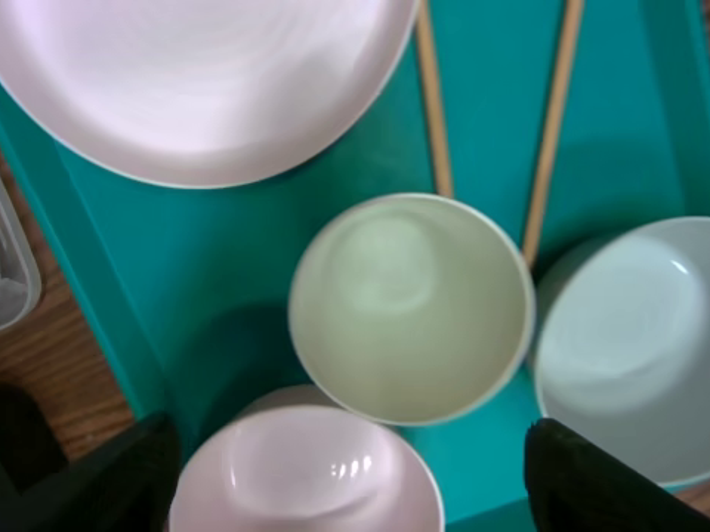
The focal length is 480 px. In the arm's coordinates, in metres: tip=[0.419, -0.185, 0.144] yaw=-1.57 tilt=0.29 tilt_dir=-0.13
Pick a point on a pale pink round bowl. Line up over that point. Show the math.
Pale pink round bowl: pixel (302, 470)
Going straight down, the gripper lands at: (342, 293)
Error right in the image ≈ -0.020 m
Error up in the image ≈ -0.100 m
Image right, in the arm's axes = (cos(yaw), sin(yaw)) = (cos(-1.57), sin(-1.57)) = (0.001, -1.000)
Image up, in the arm's axes = (-sin(yaw), cos(yaw)) = (1.000, 0.001)
Move = error right · image right + error up · image up = -0.020 · (0.001, -1.000) + (-0.100) · (1.000, 0.001) = (-0.100, 0.020) m
Goal = tip + move = (0.419, -0.185) + (-0.100, 0.020) = (0.319, -0.165) m
Distance to move = √((-0.100)² + 0.020²) = 0.102 m
Already lined up (within 0.02 m)? 0.102 ≥ 0.02, so no
